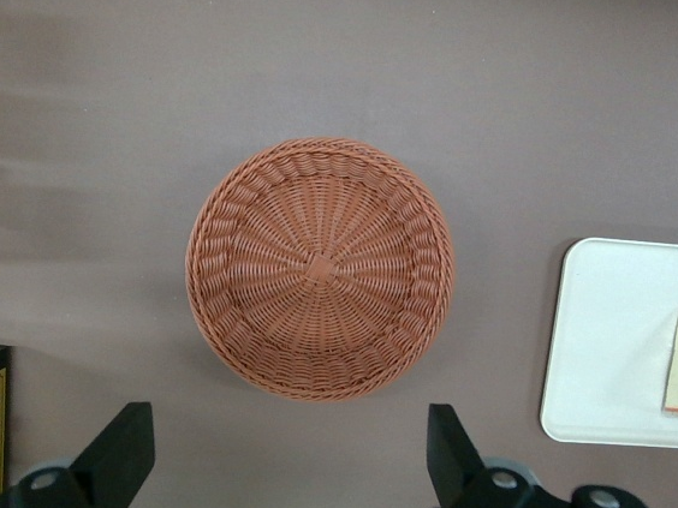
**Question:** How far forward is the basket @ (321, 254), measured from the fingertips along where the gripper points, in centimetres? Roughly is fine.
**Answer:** About 39 centimetres, forward only.

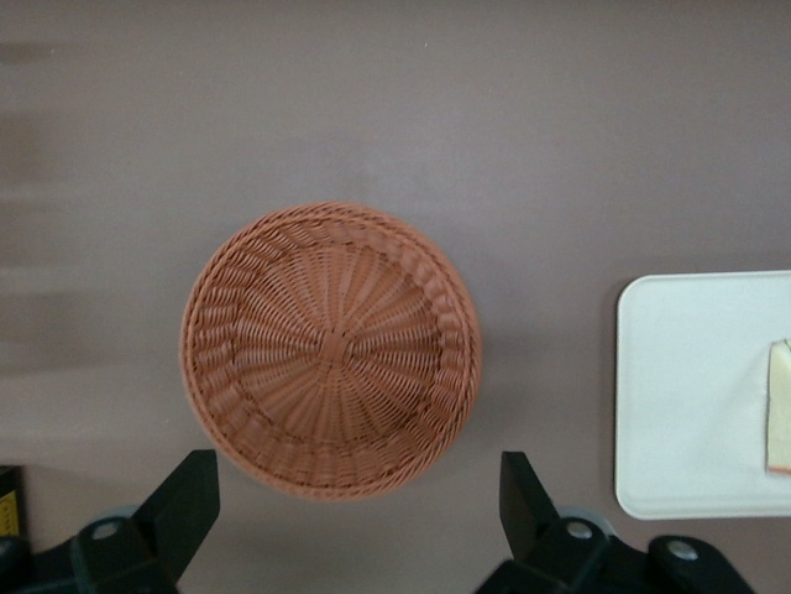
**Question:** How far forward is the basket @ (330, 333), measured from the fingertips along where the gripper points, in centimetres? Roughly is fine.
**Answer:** About 34 centimetres, forward only.

